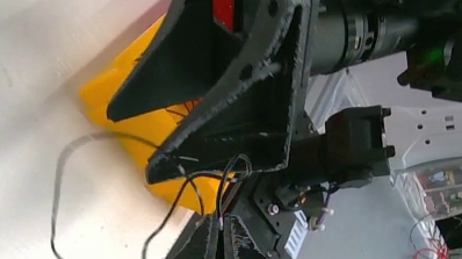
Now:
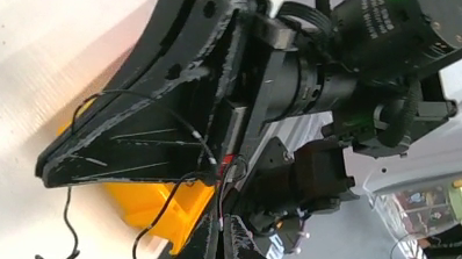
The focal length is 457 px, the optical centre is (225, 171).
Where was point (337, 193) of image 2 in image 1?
[373, 162]
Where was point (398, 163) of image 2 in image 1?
[444, 135]
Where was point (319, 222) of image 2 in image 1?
[344, 198]
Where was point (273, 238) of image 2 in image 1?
[297, 213]
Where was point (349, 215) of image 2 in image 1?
[372, 192]
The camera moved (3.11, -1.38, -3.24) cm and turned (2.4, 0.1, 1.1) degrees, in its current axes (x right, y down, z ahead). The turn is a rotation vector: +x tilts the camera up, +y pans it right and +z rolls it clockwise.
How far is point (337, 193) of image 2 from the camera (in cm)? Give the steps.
Match in image 1: (373, 162)
Lens distortion: small
Corrected for the turn = (373, 162) rotated by (-2.4, -0.1, -1.1) degrees = (372, 178)
Disparity in x = 372 - 337 = 35 px
Pixels from centre = 372 - 225 = 147 px
Depth = (focal length * move right - pixels from centre * move ahead) / disparity = (457 * 3.11 - 147 * (-3.24)) / 35 = (1421.27 - (-476.28)) / 35 = 1897.55 / 35 = 54.2 cm
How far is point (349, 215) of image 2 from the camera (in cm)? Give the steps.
Match in image 1: (372, 192)
Lens distortion: small
Corrected for the turn = (372, 192) rotated by (-2.4, -0.1, -1.1) degrees = (372, 208)
Disparity in x = 372 - 349 = 23 px
Pixels from centre = 372 - 225 = 147 px
Depth = (focal length * move right - pixels from centre * move ahead) / disparity = (457 * 3.11 - 147 * (-3.24)) / 23 = (1421.27 - (-476.28)) / 23 = 1897.55 / 23 = 82.5 cm
